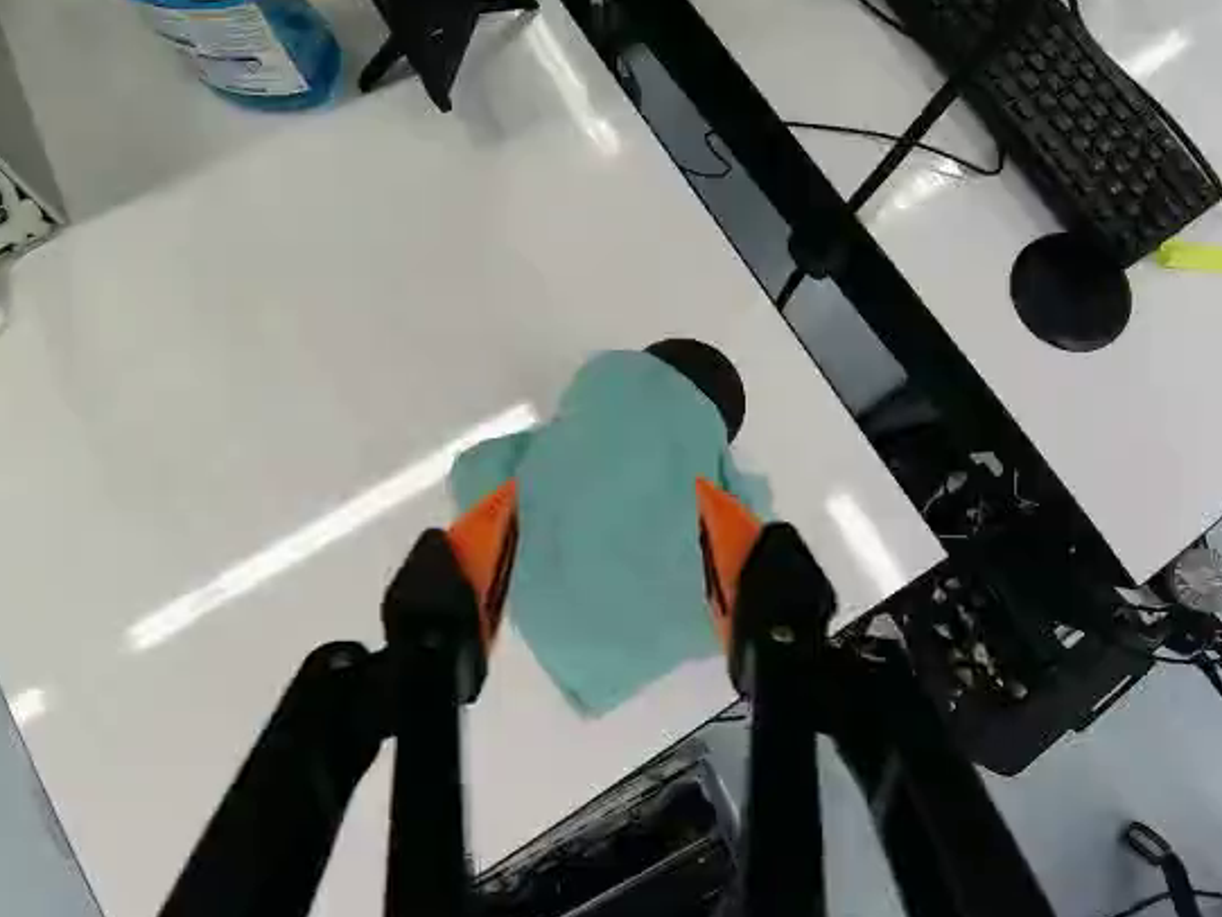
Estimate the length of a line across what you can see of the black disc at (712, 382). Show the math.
Actual size: about 7.6 cm
Opposite edges: (671, 339), (744, 416)
Size in pixels = sqrt((744 - 671)^2 + (416 - 339)^2) = 106 px
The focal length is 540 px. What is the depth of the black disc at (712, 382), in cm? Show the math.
Depth = focal length * actual size / size in pixels = 540 * 7.6 / 106 = 38.7 cm
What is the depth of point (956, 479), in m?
0.964
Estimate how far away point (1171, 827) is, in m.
1.036
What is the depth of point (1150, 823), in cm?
103.7
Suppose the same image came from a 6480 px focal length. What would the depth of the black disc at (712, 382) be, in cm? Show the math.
Depth = focal length * actual size / size in pixels = 6480 * 7.6 / 106 = 464.6 cm
